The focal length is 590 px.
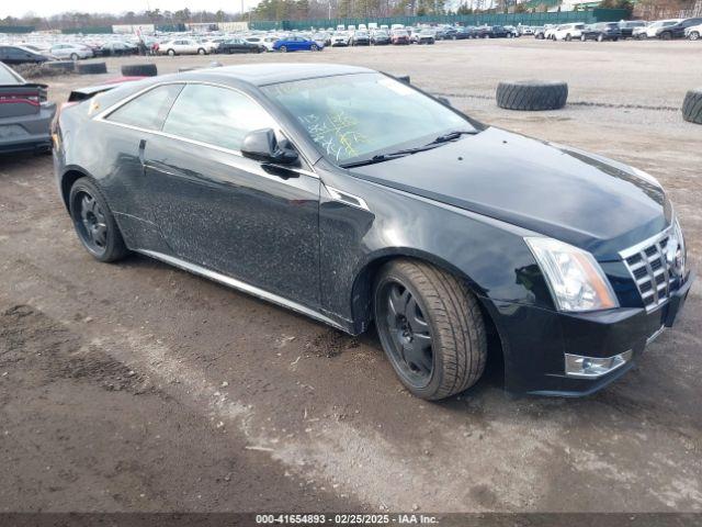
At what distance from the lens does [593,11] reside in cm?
6325

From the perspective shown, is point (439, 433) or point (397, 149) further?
point (397, 149)

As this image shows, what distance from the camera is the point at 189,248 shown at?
13.1 ft

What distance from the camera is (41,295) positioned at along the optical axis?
4.40 m

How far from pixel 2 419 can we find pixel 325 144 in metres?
2.19

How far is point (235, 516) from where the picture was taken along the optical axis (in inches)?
93.7

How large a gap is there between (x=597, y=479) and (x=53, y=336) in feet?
10.7

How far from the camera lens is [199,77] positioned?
3979mm

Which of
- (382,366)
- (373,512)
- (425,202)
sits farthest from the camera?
(382,366)

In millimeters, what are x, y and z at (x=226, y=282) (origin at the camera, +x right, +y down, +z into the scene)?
(-803, 124, 3840)

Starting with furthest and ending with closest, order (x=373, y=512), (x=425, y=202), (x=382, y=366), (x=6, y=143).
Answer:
(x=6, y=143)
(x=382, y=366)
(x=425, y=202)
(x=373, y=512)

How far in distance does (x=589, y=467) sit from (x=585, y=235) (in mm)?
997

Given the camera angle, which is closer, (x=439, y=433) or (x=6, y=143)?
(x=439, y=433)

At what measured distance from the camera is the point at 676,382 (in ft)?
10.1

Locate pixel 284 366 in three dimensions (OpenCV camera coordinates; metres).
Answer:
(-0.38, 0.58, 3.38)

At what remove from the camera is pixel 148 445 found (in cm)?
279

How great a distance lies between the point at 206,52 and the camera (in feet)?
137

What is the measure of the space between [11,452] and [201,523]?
109cm

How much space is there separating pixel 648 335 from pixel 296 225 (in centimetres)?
182

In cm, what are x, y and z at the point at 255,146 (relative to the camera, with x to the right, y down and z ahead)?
(-51, -62, 317)

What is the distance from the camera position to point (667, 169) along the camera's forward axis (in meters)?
7.15

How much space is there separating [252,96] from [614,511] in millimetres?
2826

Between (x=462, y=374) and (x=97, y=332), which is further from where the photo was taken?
(x=97, y=332)
